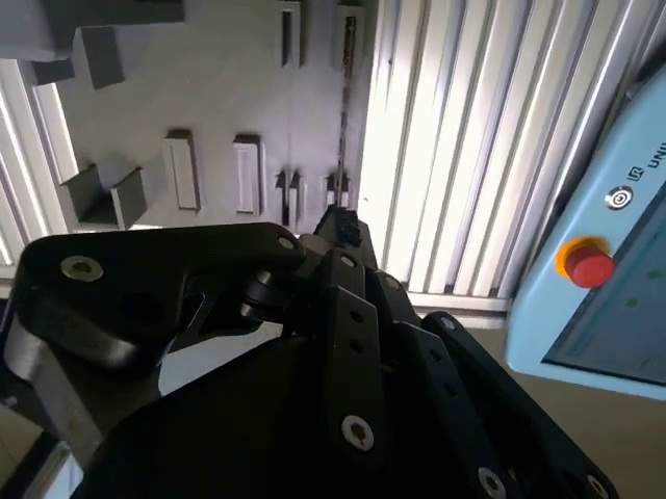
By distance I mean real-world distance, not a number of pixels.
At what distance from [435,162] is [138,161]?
215mm

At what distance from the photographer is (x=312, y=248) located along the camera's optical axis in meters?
0.125

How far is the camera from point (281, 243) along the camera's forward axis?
4.26 inches

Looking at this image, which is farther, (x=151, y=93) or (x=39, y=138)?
(x=39, y=138)

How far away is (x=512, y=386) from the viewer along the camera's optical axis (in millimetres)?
98

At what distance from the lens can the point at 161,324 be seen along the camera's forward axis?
7.0 centimetres

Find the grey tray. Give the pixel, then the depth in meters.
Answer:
[209,94], 0.271 meters

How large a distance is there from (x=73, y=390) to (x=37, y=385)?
0.49 inches

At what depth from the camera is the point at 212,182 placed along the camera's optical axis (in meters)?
0.303

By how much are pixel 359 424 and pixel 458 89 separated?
26.0 cm

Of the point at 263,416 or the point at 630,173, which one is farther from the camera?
the point at 630,173

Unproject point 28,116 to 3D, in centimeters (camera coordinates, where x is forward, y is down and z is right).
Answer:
(28.7, -9.3, -21.3)

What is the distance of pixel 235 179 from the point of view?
29.6 centimetres

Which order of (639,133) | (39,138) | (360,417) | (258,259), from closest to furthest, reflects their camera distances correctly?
(360,417) < (258,259) < (639,133) < (39,138)

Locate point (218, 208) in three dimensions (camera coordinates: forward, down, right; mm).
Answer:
(313, -31, -87)

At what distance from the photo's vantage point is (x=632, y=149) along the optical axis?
10.21 inches

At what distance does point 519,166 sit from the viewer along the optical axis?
0.981 feet

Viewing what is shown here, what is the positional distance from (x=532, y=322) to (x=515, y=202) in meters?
0.101
